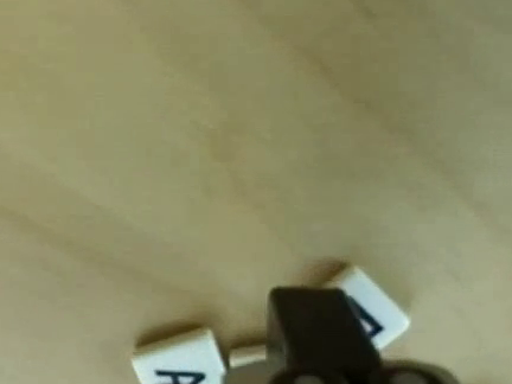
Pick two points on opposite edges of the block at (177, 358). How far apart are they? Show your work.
Actual size: about 2.0 cm
Endpoints: (133, 354), (224, 363)
Size in the image = sqrt((224 - 133)^2 + (363 - 354)^2) = 91 px
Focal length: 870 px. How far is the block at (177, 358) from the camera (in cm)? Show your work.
Distance = focal length * actual size / size in the image = 870 * 2.0 / 91 = 19.1 cm
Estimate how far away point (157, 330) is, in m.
0.192
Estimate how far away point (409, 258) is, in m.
0.180
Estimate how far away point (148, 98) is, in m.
0.170
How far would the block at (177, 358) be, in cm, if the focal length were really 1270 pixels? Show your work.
Distance = focal length * actual size / size in the image = 1270 * 2.0 / 91 = 27.9 cm
